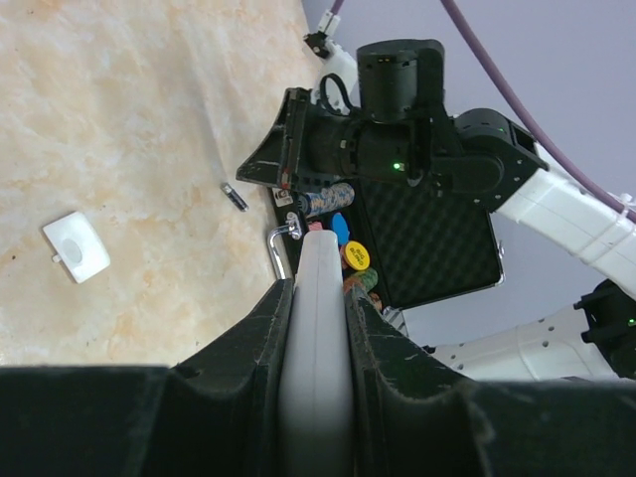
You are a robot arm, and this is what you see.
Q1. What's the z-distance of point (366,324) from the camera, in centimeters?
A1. 10.4 centimetres

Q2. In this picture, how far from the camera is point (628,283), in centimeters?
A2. 37.8 centimetres

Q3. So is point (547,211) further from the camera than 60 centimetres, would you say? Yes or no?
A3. No

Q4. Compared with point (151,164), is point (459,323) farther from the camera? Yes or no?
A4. Yes

